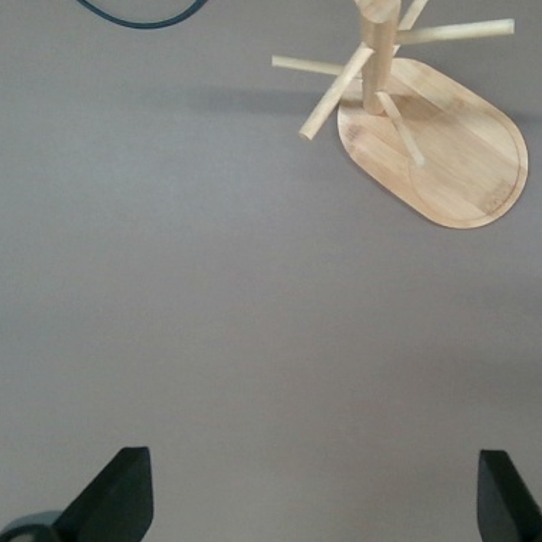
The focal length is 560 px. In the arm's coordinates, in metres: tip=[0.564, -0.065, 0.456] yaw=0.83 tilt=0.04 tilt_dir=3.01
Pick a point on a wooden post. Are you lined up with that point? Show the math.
Wooden post: at (378, 2)
Going straight down, the gripper lands at: (351, 306)
Error right in the picture ≈ 0.026 m
Error up in the picture ≈ 0.209 m
Picture right, in the arm's axes = (cos(yaw), sin(yaw)) = (cos(0.83), sin(0.83)) = (0.675, 0.738)
Picture up, in the arm's axes = (-sin(yaw), cos(yaw)) = (-0.738, 0.675)
Move = error right × picture right + error up × picture up = 0.026 × (0.675, 0.738) + 0.209 × (-0.738, 0.675) = (-0.137, 0.160) m
New position = tip + move = (0.564, -0.065) + (-0.137, 0.160) = (0.427, 0.095) m
Length of the move = √((-0.137)² + 0.160²) = 0.211 m
Lined up (within 0.02 m)? 0.211 ≥ 0.02, so no
